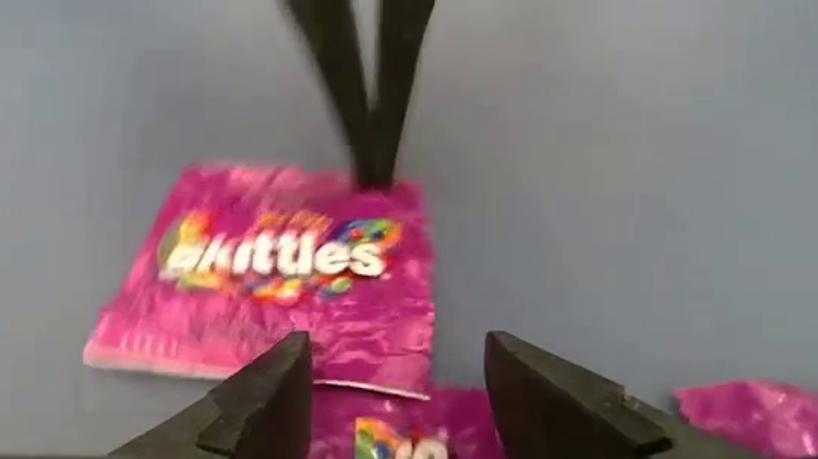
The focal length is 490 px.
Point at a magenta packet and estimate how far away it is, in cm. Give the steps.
Pixel: (280, 252)
Opposite edges: (134, 262), (431, 288)
Apparent size = sqrt((431 - 134)**2 + (288 - 262)**2) = 298 px
Actual size ~ 7.9 cm
Distance = focal length * actual size / apparent size = 490 * 7.9 / 298 = 13.0 cm
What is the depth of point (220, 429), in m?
0.064
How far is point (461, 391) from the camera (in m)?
0.109
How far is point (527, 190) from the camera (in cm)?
14.7
